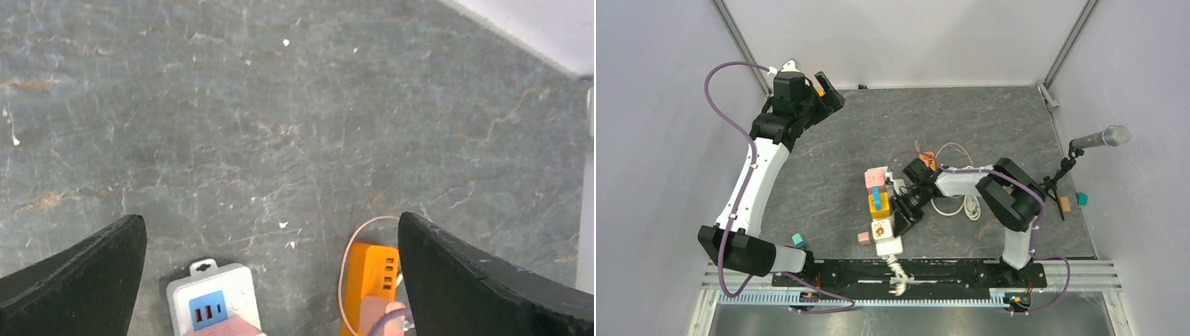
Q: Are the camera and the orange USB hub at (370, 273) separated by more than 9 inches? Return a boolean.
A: true
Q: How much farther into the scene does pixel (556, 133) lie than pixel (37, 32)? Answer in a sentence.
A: From the viewpoint, pixel (556, 133) is farther than pixel (37, 32) by approximately 15.8 inches.
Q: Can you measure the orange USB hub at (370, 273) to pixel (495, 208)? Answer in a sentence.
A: Going straight from the orange USB hub at (370, 273) to pixel (495, 208) covers 11.1 inches.
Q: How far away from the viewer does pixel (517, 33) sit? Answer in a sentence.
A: The distance between the lens and pixel (517, 33) is 28.0 inches.
